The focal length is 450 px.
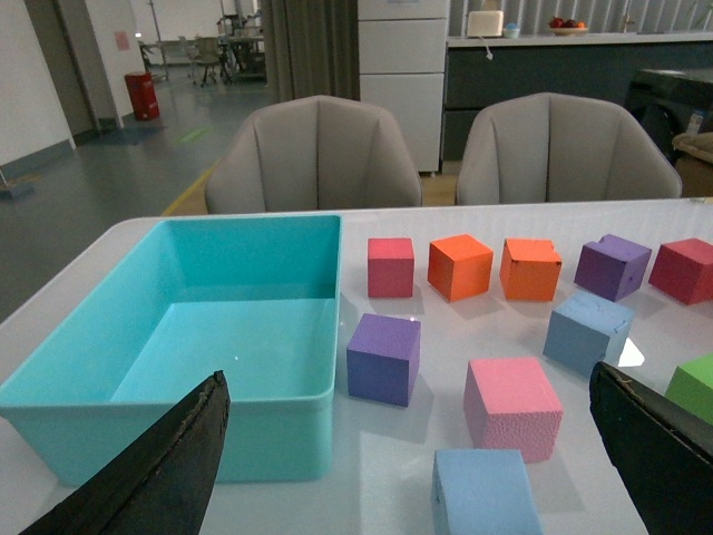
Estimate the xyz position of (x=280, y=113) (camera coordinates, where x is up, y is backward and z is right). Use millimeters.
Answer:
(374, -1032, -177)

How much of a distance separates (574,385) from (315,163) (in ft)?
2.540

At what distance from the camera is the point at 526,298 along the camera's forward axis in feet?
1.856

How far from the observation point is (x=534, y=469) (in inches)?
14.22

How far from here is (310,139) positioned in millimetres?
1036

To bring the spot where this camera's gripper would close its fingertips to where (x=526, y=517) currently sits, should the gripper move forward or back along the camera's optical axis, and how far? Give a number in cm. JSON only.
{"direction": "forward", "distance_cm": 16.2}

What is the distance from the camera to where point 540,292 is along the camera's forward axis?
55.9cm

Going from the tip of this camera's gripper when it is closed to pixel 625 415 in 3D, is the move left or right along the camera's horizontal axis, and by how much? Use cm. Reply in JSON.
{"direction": "right", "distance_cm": 4.4}

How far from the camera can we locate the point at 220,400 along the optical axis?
3.73 inches

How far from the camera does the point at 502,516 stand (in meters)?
0.265

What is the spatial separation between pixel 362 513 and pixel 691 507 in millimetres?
301

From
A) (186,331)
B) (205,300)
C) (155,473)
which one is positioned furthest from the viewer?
(205,300)

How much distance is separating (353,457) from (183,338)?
0.860ft

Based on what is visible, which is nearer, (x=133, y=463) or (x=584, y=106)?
(x=133, y=463)

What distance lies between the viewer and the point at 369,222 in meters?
0.814

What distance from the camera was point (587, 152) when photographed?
38.60 inches

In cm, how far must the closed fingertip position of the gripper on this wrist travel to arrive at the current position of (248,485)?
30.9

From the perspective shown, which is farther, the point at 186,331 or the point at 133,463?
the point at 186,331

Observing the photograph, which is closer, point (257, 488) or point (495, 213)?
point (257, 488)

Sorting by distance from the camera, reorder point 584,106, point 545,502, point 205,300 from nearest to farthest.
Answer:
point 545,502
point 205,300
point 584,106

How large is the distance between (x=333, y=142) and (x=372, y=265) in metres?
0.548

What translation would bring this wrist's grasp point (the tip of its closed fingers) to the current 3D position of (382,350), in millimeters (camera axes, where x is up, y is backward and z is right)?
(-47, -297, 15)

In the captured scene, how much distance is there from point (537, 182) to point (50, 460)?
99.9 centimetres

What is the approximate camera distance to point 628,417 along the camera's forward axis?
86 millimetres

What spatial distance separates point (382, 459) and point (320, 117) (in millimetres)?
845

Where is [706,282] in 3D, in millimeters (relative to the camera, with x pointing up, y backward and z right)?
(-10, -538, 428)

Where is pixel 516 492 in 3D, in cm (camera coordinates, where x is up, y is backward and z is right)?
(-13.7, -27.8, 10.1)
